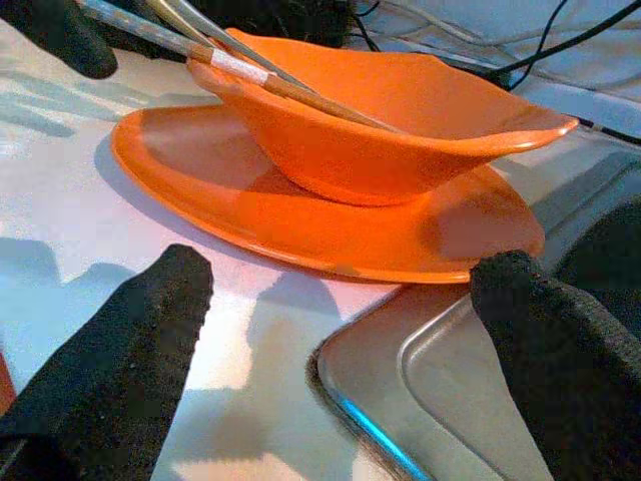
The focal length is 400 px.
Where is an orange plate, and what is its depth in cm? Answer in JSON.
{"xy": [196, 159], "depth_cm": 22.0}
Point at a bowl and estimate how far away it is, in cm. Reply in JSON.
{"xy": [462, 122], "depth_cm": 24.9}
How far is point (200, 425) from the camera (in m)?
0.11
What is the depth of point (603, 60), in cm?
41.8
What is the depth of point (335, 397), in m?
0.12
